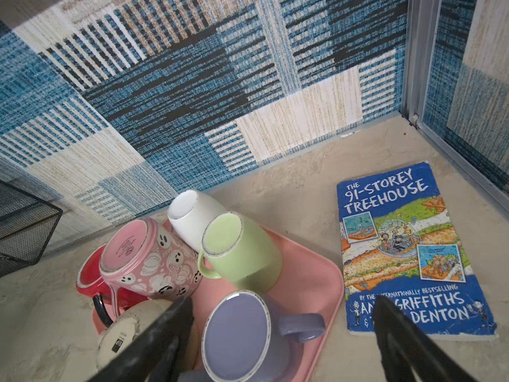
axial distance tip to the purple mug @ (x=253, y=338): 5.8 centimetres.
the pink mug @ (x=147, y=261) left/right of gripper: Left.
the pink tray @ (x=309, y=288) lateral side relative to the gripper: Right.
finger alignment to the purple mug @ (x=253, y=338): Left 2.6 centimetres and down 11.9 centimetres.
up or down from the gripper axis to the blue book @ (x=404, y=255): Down.
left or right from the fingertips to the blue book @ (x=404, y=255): Right.
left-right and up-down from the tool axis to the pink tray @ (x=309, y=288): Right 3.8 centimetres and down 15.9 centimetres.
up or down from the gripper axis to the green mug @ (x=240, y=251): Down.
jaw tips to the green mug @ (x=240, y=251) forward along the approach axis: 12.9 centimetres.
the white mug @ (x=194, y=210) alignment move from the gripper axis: Left 12.4 centimetres and down 7.7 centimetres.
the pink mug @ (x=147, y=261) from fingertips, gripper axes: Left 17.0 centimetres, down 11.3 centimetres and forward 14.4 centimetres.
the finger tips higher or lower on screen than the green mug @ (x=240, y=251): Lower.
